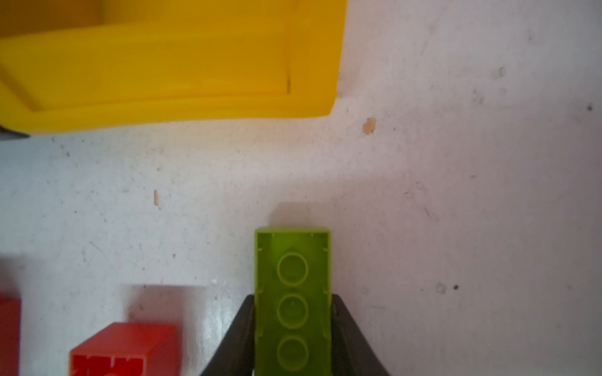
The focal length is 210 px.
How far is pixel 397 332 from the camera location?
0.316ft

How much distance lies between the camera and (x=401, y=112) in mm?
100

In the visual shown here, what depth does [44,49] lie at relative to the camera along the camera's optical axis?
62 mm

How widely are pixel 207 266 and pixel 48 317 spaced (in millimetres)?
87

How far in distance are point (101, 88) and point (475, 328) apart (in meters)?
0.172

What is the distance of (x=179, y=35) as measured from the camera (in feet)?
0.200

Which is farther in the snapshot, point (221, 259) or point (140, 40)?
point (221, 259)

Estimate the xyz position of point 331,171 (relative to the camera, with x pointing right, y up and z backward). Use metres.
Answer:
(0.020, 0.007, -0.101)

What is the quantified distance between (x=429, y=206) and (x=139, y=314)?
148 mm

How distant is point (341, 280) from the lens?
0.324 feet

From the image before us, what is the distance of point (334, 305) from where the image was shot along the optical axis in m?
0.083

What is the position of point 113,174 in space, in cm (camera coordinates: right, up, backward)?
(-8.9, 0.6, -10.8)

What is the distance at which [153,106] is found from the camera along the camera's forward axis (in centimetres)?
7.2

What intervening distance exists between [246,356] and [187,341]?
49 millimetres

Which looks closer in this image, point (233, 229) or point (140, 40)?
point (140, 40)

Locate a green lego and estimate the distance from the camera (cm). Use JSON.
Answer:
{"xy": [293, 277], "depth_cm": 8.8}

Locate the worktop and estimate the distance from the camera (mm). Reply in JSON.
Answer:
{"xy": [456, 195], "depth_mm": 97}

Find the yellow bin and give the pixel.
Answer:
[162,111]

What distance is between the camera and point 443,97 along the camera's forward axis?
9.9 cm
